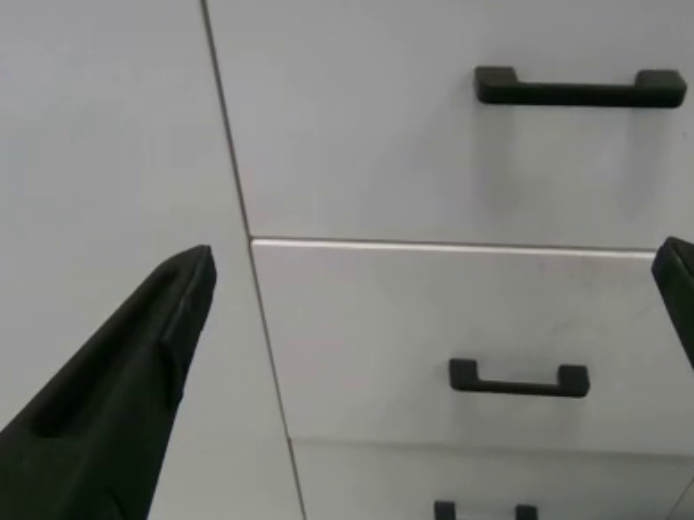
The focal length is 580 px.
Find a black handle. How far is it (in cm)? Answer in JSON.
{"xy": [659, 86], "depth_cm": 26.0}
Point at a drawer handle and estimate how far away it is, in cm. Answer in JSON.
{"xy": [571, 386], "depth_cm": 40.3}
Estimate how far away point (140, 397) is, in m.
0.090
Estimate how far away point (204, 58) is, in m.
0.262
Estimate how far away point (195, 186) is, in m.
0.307
